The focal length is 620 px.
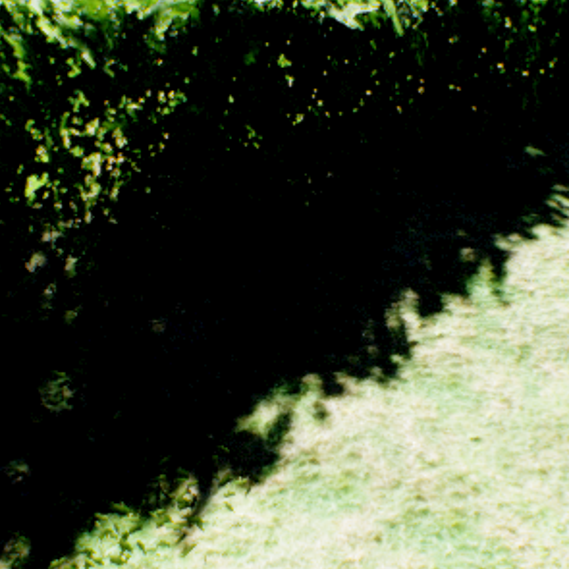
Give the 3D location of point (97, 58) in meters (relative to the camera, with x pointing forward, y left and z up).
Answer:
(4.14, 1.24, 1.48)

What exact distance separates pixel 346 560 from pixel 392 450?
0.96 metres

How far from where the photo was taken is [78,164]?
4641 mm

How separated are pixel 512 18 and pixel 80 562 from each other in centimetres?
734

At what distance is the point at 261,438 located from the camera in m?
4.20

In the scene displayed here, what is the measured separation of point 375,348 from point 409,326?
0.44 m

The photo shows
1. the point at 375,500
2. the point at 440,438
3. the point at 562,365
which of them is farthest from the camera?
the point at 562,365

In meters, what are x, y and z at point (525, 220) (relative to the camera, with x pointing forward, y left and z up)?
(6.94, -2.70, 0.69)

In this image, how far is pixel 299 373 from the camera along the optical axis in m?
4.77

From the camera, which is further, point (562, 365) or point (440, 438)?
point (562, 365)

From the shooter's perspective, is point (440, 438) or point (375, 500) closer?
point (375, 500)

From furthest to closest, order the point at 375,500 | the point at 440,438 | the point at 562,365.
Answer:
the point at 562,365, the point at 440,438, the point at 375,500

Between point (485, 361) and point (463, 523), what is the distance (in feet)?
5.78

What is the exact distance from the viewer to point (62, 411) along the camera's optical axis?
4337mm

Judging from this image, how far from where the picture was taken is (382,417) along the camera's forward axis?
4.40 meters

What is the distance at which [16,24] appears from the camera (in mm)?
3958

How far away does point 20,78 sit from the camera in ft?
14.6

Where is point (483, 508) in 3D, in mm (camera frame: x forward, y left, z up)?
(3825, -1248, -1415)

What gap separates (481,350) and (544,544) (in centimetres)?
192

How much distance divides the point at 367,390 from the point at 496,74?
242 inches

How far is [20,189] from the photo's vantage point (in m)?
4.53

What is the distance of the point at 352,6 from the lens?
576cm
